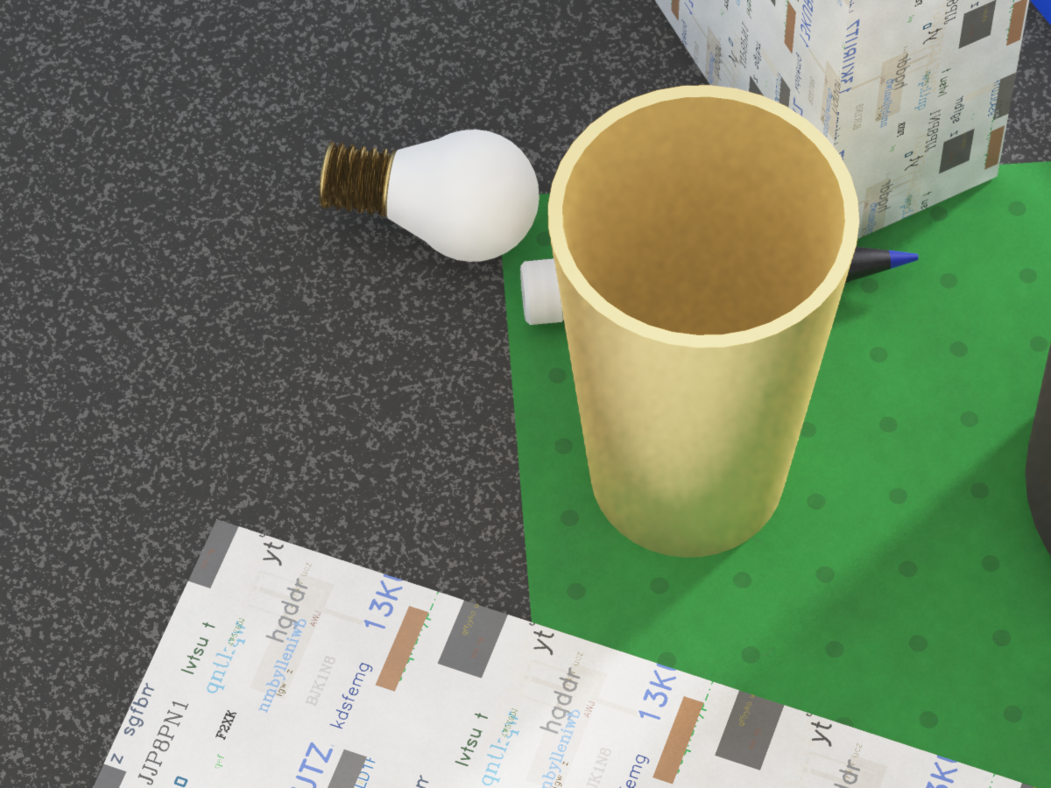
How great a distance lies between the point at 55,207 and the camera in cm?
96.5

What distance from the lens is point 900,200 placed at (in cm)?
95.1

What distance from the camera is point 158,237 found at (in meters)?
0.96

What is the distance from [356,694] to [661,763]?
0.237 feet

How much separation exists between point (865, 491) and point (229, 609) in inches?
6.04

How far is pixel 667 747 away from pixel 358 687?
0.07 meters

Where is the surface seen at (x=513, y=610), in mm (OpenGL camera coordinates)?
(-3, -51, -908)

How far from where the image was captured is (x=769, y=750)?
889 mm

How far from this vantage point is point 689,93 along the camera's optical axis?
2.764 ft

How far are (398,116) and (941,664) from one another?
201 mm

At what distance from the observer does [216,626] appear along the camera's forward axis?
906mm

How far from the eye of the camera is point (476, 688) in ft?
2.94

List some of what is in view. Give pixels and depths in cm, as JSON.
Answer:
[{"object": "cup", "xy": [698, 259], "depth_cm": 89.0}]

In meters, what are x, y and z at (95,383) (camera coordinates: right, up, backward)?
(-0.104, 0.002, -0.939)

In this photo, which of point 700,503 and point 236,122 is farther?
point 236,122

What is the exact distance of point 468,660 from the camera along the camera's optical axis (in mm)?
901

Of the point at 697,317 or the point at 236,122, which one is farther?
the point at 236,122
